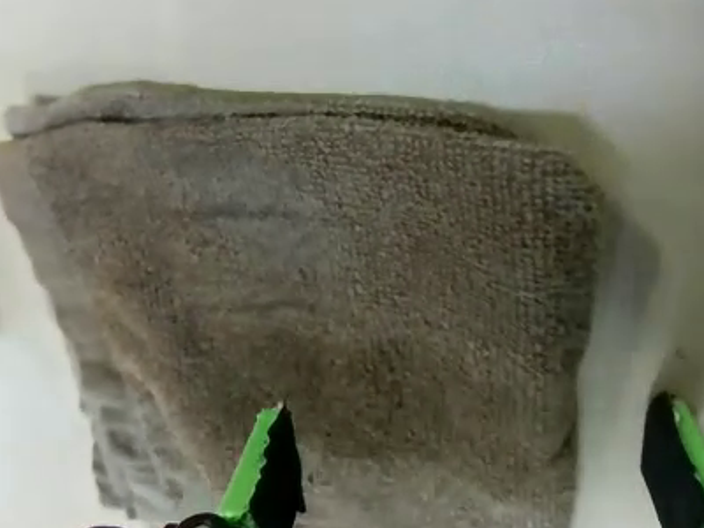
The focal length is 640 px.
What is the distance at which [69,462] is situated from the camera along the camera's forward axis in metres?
0.250

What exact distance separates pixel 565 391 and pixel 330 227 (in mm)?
61

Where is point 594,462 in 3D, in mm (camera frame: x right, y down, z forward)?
(59, 49, 144)

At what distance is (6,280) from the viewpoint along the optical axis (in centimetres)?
21.1

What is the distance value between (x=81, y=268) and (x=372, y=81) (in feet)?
0.320

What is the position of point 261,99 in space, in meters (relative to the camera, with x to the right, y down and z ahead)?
(-0.020, -0.035, 0.134)

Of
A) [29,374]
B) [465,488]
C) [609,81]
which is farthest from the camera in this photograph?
[29,374]

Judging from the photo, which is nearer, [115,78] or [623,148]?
[623,148]

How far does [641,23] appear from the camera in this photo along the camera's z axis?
10.1 centimetres

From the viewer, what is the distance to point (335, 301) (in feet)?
0.472

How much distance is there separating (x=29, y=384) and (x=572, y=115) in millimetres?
225

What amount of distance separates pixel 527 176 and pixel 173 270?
0.092 metres

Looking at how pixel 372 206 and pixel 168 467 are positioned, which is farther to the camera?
pixel 168 467

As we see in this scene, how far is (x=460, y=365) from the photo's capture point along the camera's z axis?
136 millimetres

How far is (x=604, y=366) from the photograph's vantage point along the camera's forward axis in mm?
133

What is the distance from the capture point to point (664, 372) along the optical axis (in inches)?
5.00

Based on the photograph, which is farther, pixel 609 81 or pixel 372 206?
pixel 372 206

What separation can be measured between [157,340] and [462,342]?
0.083 m

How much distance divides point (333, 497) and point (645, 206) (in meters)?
0.114

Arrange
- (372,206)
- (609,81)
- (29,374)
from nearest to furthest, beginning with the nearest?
(609,81), (372,206), (29,374)

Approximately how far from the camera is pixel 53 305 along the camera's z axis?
182 mm

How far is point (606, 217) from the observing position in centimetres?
11.9

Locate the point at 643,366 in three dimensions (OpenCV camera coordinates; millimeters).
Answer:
(63, 23, 129)
